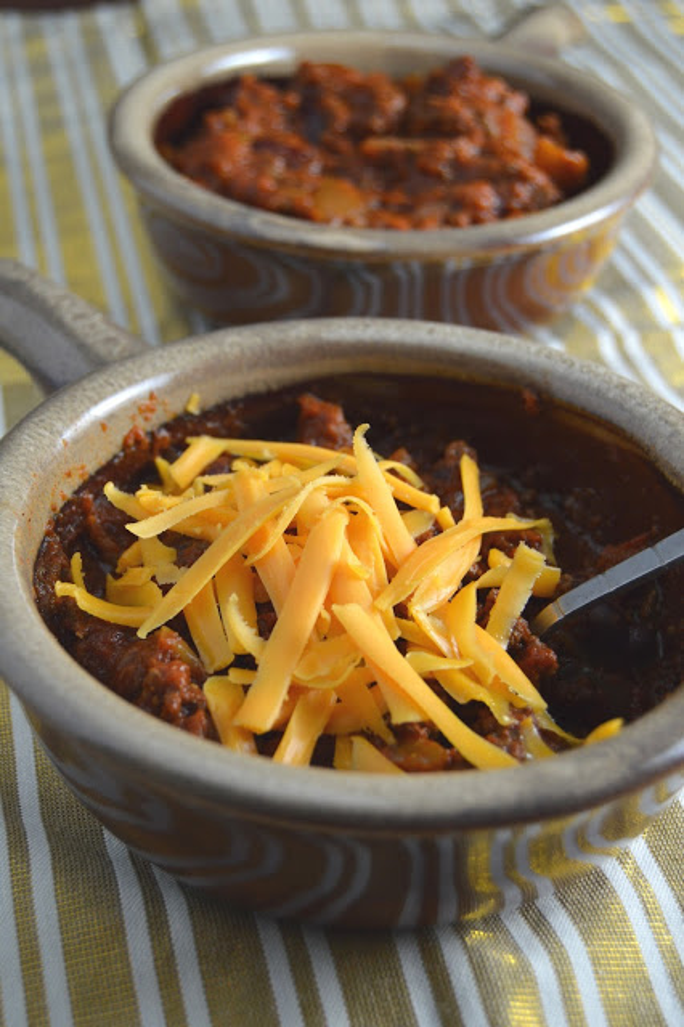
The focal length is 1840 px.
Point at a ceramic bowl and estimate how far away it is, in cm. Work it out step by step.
Pixel: (379, 263)
Endpoints: (138, 196), (630, 206)
Span in the image = sqrt((630 - 138)**2 + (206 - 196)**2) = 492 px
True span ~ 12.0 cm
Depth = focal length * true span / span in the image = 1840 * 12.0 / 492 = 44.9 cm
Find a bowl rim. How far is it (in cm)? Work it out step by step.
Pixel: (378, 241)
Endpoints: (108, 135), (652, 164)
Span in the image = sqrt((652 - 108)**2 + (164 - 135)**2) = 545 px
True span ~ 13.7 cm
Depth = focal length * true span / span in the image = 1840 * 13.7 / 545 = 46.3 cm
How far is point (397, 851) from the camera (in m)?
0.303
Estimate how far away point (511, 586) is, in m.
0.348
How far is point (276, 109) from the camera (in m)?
0.519
